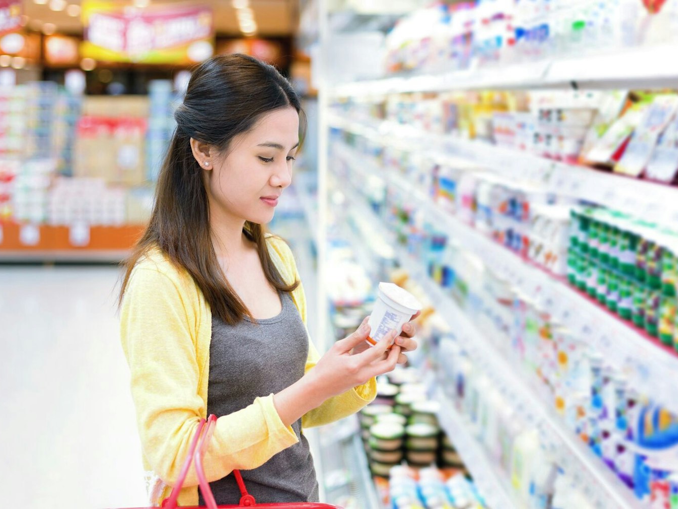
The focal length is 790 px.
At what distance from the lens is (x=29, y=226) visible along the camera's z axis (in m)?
8.31

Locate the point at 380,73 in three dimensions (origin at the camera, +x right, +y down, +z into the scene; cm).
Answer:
(25, -107, 469)

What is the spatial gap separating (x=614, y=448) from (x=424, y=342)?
200 centimetres

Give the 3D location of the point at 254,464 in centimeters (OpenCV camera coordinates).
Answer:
(-14, 34, 128)

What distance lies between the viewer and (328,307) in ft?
17.0

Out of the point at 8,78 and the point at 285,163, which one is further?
the point at 8,78

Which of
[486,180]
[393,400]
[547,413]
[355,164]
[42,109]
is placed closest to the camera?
[547,413]

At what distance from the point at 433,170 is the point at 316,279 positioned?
14.1 feet

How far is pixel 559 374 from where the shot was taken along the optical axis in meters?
1.92

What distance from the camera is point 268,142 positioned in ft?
4.51

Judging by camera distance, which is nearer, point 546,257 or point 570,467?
point 570,467

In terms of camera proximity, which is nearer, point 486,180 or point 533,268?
point 533,268

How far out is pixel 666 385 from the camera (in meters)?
1.23

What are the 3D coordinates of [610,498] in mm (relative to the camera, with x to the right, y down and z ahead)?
(485, 434, 1409)

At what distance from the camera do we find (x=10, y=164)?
8.58 meters

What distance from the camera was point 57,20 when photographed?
40.2ft

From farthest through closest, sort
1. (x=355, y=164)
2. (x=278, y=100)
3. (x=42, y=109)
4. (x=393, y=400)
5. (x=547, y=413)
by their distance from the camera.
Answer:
1. (x=42, y=109)
2. (x=355, y=164)
3. (x=393, y=400)
4. (x=547, y=413)
5. (x=278, y=100)

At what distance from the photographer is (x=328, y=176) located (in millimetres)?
7292

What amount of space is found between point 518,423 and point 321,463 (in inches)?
64.1

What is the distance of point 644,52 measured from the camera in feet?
4.17

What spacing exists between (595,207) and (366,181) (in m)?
3.66

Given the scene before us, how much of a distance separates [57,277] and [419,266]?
549 centimetres

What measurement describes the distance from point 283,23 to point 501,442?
12.0 metres
